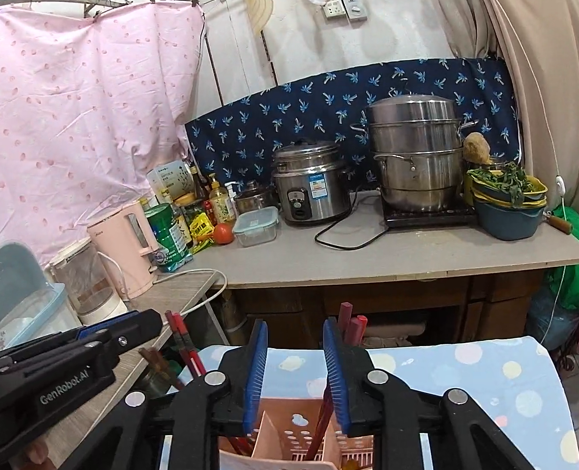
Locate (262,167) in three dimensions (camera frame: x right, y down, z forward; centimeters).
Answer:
(-12.1, -30.4, 117.4)

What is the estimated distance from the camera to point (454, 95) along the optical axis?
2.584 ft

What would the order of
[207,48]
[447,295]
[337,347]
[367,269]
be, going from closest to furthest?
[337,347]
[367,269]
[447,295]
[207,48]

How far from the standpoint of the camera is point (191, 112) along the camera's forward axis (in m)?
1.185

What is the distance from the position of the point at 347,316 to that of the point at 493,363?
0.322m

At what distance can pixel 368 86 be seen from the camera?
88.0cm

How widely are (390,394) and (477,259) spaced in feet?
1.946

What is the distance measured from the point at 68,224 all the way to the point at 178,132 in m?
0.699

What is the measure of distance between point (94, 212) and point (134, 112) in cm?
44.1

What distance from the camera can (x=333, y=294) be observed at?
0.709 meters

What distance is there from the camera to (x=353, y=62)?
0.950 metres

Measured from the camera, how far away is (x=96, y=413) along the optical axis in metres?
0.285

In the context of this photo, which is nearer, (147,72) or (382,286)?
(382,286)

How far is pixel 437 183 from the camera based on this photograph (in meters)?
0.637

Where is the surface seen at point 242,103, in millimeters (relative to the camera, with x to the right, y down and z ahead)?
(-200, -568, 1041)

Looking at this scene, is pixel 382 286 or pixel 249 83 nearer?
pixel 382 286

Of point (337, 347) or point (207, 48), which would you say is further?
point (207, 48)

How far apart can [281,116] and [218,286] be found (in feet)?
2.408

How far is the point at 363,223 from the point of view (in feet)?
2.696

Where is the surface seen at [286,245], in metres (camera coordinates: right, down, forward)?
(-0.008, 0.030, 0.798)

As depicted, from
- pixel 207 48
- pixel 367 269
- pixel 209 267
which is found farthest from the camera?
pixel 207 48

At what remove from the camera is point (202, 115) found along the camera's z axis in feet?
3.652

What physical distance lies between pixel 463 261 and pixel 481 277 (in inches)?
7.05
